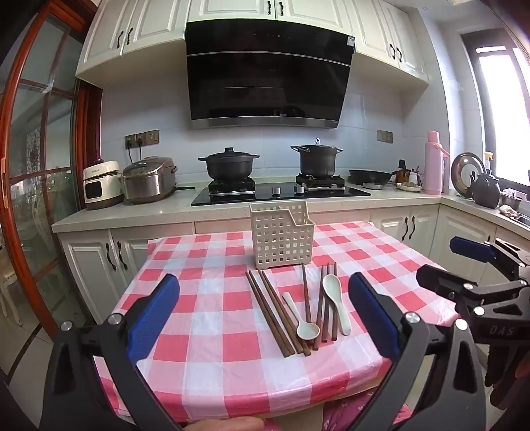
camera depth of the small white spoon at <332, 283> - 0.38 m
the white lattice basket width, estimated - 0.14 m
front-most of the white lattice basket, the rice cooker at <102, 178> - The white lattice basket
